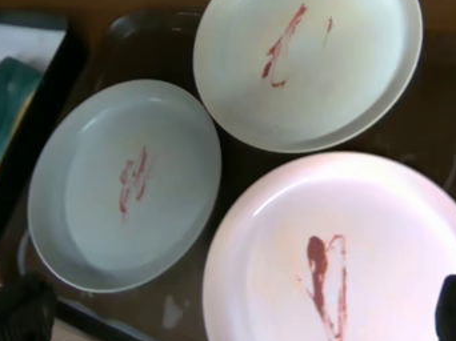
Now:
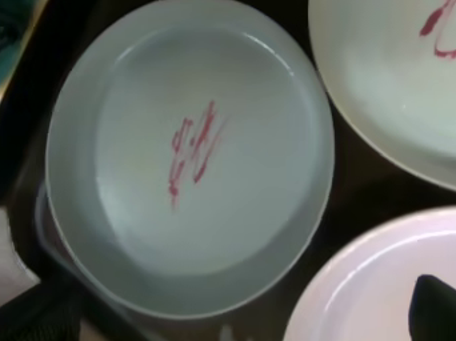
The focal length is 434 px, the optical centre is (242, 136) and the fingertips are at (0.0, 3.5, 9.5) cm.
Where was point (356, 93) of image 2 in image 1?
[233, 116]
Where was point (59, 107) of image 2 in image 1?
[38, 167]
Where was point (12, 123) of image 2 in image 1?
[0, 192]
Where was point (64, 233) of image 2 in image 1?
[45, 259]
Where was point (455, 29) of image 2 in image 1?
[280, 71]
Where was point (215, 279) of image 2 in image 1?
[156, 262]
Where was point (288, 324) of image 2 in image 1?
[206, 262]
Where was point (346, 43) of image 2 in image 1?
[221, 89]
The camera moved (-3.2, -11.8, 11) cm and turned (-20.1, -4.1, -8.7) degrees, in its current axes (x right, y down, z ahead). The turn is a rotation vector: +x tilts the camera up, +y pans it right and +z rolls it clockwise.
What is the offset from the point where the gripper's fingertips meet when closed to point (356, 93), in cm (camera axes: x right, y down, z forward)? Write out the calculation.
Match in image 1: (233, 116)
Lens distortion: small
Without the rotation = (233, 116) rotated by (20.1, 4.1, 8.7) degrees = (281, -44)
Shift in y = -44 - 93 = -137 px
Pixels from centre = -44 - 136 = -180 px
Depth = (focal length * move down - pixels from centre * move ahead) / shift = (434 * (-11.8) - (-180) * 11) / (-137) = (-5121.2 - (-1980)) / (-137) = -3141.2 / (-137) = 22.9 cm
Right of the camera = (x - centre x) * depth / focal length = (356 - 242) * 22.9 / 434 = 6.0 cm
Down from the camera = (y - centre y) * depth / focal length = (93 - 136) * 22.9 / 434 = -2.3 cm
Offset = (right, down, depth) - fingertips = (6.0, -2.3, 22.9) - (0.0, 3.5, 9.5) = (6.0, -5.8, 13.4) cm
Between the fingers? no
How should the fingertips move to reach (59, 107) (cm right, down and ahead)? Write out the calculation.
Match in image 1: (38, 167)
Lens distortion: small
Without the rotation = (38, 167) rotated by (20.1, 4.1, 8.7) degrees = (75, -17)
Shift in y = -17 - 107 = -124 px
Pixels from centre = -17 - 136 = -153 px
Depth = (focal length * move down - pixels from centre * move ahead) / shift = (434 * (-11.8) - (-153) * 11) / (-124) = (-5121.2 - (-1683)) / (-124) = -3438.2 / (-124) = 27.7 cm
Right of the camera = (x - centre x) * depth / focal length = (59 - 242) * 27.7 / 434 = -11.7 cm
Down from the camera = (y - centre y) * depth / focal length = (107 - 136) * 27.7 / 434 = -1.9 cm
Offset = (right, down, depth) - fingertips = (-11.7, -1.9, 27.7) - (0.0, 3.5, 9.5) = (-11.7, -5.4, 18.2) cm
Between the fingers? no
